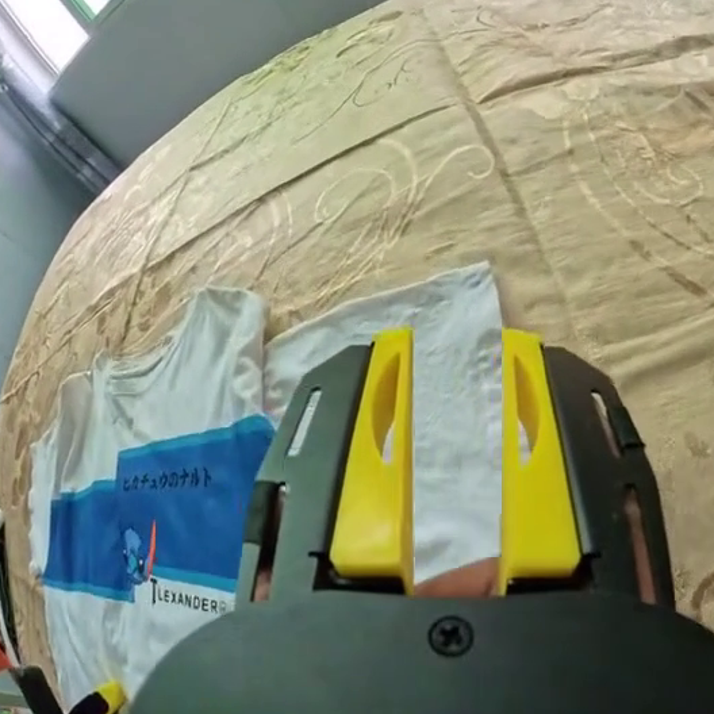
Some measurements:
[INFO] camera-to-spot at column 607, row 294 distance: 8.5 inches
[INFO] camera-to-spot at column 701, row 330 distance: 6.7 inches
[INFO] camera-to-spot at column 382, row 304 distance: 12.2 inches
